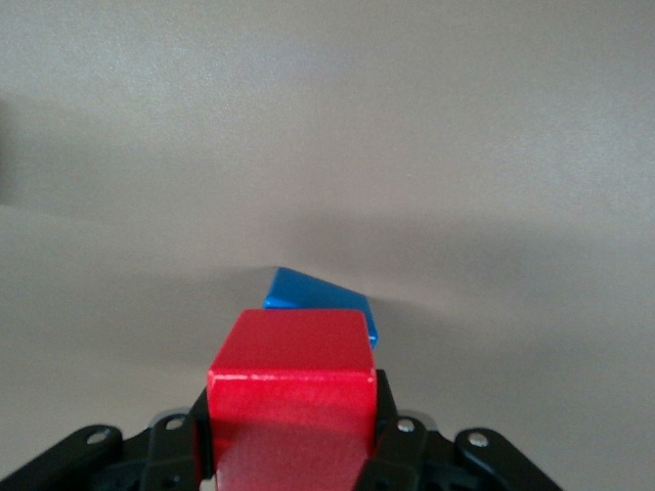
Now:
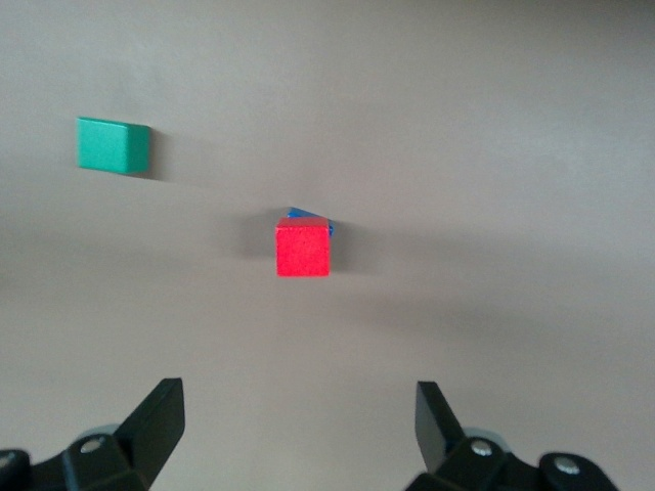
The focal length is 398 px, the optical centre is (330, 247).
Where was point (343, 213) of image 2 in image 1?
[392, 281]
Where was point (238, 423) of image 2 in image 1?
out of view
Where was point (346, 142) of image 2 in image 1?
[407, 123]
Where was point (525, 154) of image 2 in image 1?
out of view
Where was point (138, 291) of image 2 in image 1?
out of view
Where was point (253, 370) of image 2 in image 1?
out of view
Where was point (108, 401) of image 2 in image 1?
out of view
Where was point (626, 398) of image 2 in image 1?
out of view
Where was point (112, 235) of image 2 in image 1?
out of view
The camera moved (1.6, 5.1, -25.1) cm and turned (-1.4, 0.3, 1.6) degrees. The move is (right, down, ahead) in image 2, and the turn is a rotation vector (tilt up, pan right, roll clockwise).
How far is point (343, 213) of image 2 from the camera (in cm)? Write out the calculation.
Match in image 1: (392, 281)
Lens distortion: small
With the camera's turn undone = (392, 281) rotated by (1.4, -0.3, -1.6) degrees = (391, 269)
Shift in y = 269 - 213 = 56 px
Pixels from centre = 269 - 247 = 22 px
Depth = (focal length * move down - pixels from centre * move ahead) / shift = (398 * 5.1 - 22 * (-25.1)) / 56 = (2029.8 - (-552.2)) / 56 = 2582 / 56 = 46.1 cm
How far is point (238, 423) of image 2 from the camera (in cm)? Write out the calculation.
Match in image 1: out of view, so can't triangulate
Estimated depth ~ 52.0 cm
